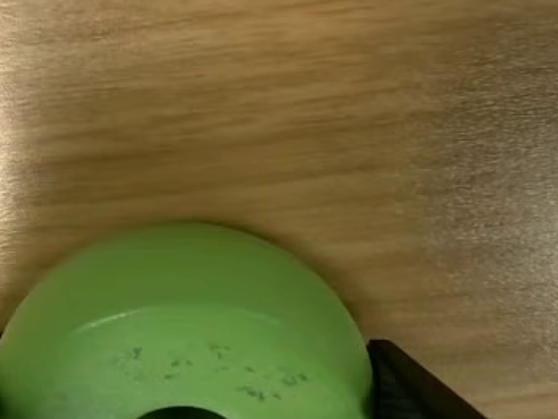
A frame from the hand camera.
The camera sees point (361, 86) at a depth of 8.4 cm.
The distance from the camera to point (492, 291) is 10.2 cm.
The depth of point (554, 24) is 8.5 cm.
